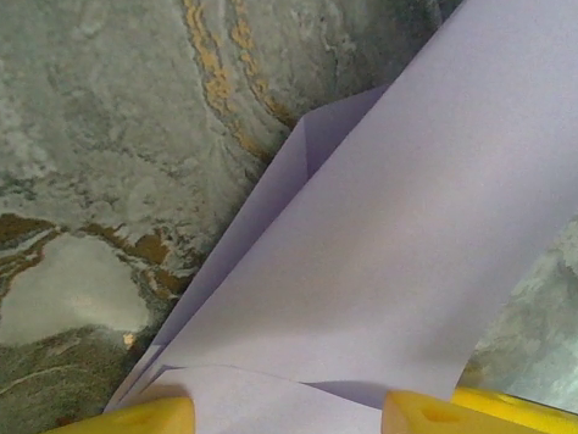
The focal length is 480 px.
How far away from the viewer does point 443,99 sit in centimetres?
8.7

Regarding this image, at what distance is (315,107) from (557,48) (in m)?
0.059

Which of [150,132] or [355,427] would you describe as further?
[355,427]

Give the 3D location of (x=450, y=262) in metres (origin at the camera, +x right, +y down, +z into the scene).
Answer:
(0.038, 0.011, 0.113)

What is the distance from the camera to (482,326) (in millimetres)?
139

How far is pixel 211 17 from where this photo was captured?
0.205ft

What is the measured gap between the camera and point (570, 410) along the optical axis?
0.245 metres

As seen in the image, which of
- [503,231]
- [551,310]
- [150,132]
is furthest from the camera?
[551,310]

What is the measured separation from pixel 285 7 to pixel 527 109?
0.062m

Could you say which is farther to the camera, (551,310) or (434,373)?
(551,310)

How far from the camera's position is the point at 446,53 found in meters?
0.083

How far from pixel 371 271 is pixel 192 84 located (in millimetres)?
54

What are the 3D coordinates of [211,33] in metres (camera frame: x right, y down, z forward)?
(-0.010, -0.024, 0.064)

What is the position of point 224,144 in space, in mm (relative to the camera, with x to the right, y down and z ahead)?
(-10, -11, 71)

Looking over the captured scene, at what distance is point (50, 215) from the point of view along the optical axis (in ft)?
0.201

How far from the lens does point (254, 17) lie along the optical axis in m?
0.066

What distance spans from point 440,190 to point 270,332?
0.147 ft

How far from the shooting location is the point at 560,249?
0.497ft

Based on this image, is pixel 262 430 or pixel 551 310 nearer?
pixel 262 430

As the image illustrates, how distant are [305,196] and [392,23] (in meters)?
0.031

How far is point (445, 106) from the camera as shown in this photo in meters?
0.088

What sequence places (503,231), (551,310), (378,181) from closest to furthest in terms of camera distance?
(378,181) < (503,231) < (551,310)

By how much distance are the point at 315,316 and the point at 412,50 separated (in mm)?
52
